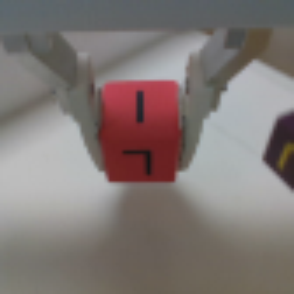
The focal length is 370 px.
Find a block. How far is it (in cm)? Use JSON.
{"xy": [141, 134], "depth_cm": 17.4}
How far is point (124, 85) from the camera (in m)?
0.18
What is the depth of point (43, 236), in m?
0.19
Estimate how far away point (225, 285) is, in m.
0.18
